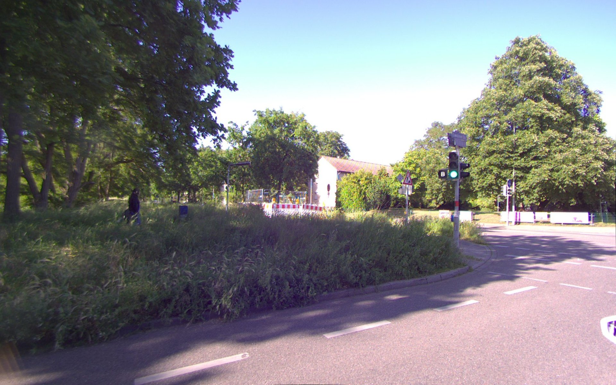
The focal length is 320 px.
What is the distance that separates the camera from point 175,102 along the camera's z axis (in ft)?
16.3

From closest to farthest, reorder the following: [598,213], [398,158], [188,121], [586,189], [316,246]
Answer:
[188,121] < [316,246] < [586,189] < [598,213] < [398,158]

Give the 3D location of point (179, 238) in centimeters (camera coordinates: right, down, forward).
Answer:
(-287, 92, 694)

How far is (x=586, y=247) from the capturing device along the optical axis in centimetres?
1125

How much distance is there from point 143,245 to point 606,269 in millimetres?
10138

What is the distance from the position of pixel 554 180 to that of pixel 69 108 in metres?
30.0

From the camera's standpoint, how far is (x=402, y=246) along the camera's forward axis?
6.72 meters

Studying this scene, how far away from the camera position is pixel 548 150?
26.0 m

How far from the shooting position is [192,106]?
537 cm

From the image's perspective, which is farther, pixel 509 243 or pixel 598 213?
pixel 598 213

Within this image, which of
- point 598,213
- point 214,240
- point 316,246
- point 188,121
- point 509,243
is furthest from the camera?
point 598,213

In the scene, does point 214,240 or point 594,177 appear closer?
point 214,240

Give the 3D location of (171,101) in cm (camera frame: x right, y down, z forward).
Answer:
(-216, -139, 491)

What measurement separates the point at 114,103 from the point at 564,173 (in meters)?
28.6

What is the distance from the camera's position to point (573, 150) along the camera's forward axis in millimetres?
23312

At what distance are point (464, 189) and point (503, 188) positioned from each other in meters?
6.02

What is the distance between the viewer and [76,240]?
5.84 m

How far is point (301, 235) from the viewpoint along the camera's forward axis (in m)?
7.71

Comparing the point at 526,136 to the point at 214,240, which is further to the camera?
the point at 526,136

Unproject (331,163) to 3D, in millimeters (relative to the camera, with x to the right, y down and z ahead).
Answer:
(3906, -5601, 58103)

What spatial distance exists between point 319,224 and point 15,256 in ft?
19.0

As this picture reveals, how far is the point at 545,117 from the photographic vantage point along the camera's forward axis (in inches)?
1136

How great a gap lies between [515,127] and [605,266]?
78.7ft
